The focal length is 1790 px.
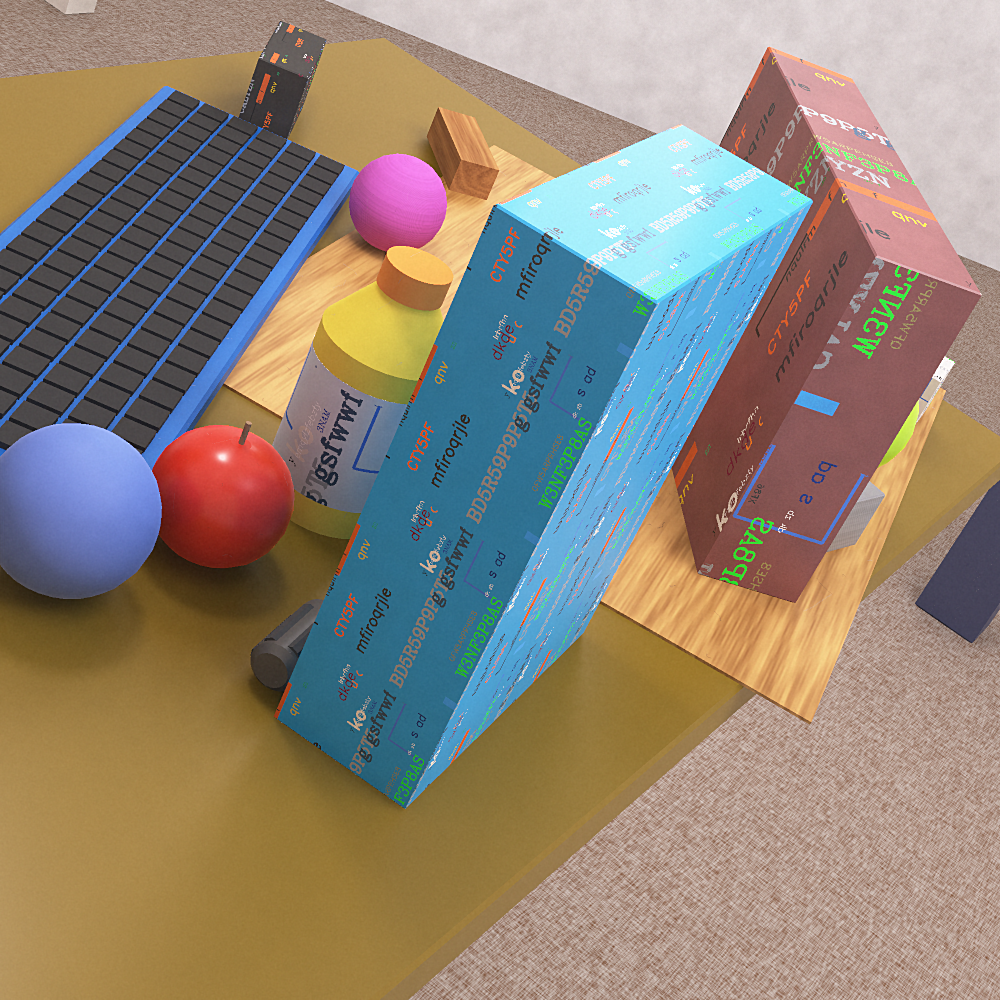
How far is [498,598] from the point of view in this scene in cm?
61.7

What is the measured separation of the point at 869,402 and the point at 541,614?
23.4 centimetres

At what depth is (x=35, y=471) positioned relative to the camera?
651mm

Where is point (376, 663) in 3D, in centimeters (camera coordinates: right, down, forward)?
(-4.5, 5.9, 65.0)

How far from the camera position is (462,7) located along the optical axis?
142.21 inches

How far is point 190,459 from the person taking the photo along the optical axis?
2.337ft

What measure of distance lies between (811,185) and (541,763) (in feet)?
1.123

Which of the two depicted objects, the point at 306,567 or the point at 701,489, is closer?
the point at 306,567

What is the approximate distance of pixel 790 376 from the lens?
847 mm

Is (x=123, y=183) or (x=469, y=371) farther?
(x=123, y=183)

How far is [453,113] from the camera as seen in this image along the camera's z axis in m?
1.212

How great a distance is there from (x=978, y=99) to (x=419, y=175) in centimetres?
292.7

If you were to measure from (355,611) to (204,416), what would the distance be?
0.220 m

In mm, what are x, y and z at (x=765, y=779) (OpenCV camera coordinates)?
(301, 317, 2031)

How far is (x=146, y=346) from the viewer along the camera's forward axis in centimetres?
83.0

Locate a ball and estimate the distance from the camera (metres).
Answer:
(75,511), 0.648 metres

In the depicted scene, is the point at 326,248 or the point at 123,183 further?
the point at 326,248

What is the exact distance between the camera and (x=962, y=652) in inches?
96.34
